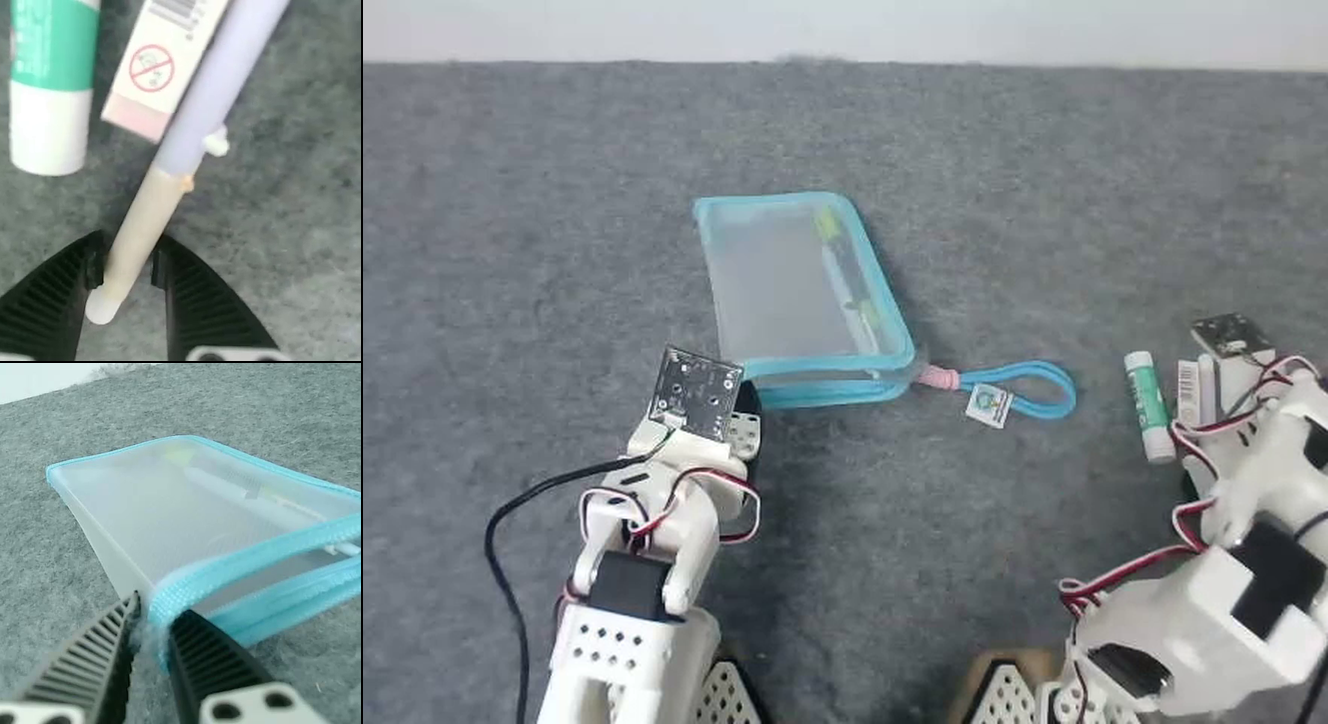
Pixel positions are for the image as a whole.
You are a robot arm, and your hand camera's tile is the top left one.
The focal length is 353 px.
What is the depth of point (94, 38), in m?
0.083
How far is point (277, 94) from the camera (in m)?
0.098
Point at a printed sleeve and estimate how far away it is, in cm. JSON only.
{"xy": [165, 63], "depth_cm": 8.1}
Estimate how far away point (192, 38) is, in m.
0.078
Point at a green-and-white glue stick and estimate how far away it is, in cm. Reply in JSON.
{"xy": [50, 78], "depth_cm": 8.2}
